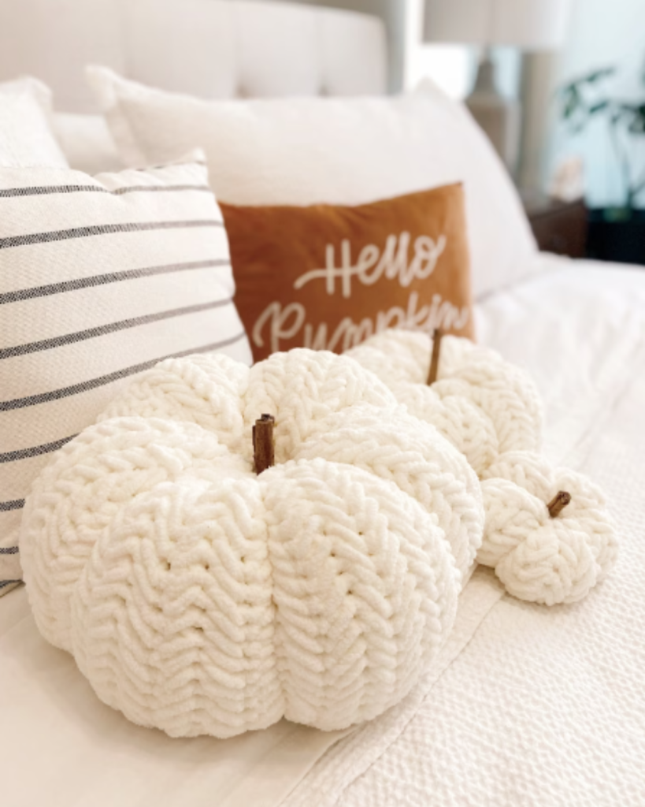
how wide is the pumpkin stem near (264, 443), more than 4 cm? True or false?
false
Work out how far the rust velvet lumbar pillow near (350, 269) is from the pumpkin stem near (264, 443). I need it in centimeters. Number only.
39.9
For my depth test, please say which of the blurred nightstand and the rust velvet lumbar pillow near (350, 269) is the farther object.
blurred nightstand
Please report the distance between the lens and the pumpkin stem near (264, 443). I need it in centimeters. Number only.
68.3
